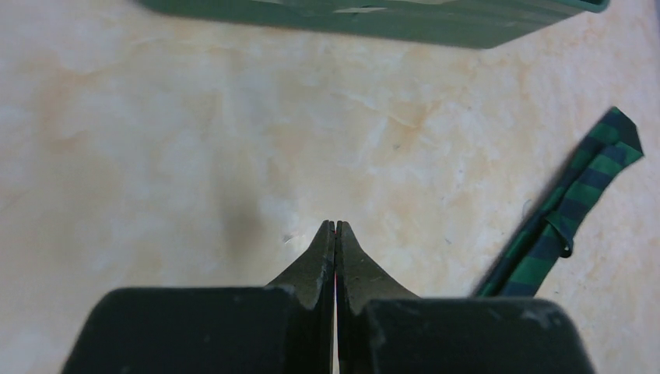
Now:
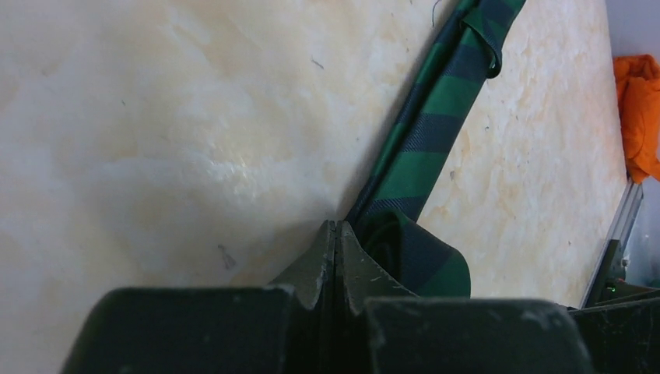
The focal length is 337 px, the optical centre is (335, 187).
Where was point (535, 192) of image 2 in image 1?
[598, 355]
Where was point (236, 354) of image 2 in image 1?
on the gripper
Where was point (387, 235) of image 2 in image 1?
hidden
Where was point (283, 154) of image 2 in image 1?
[422, 293]
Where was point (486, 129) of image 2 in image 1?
[555, 294]
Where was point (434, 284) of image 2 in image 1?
out of view
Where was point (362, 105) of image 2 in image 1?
[469, 268]
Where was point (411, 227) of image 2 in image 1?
hidden
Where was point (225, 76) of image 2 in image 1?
[404, 246]
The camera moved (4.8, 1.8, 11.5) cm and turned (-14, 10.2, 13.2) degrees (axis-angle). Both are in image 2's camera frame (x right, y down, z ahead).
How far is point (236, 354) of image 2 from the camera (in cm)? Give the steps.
Match in image 1: it moves with the camera, so can't triangulate
Estimated depth ≈ 3.0 cm
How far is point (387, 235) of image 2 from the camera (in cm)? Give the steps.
Match in image 1: hidden, so can't triangulate
Estimated depth ≈ 15.3 cm
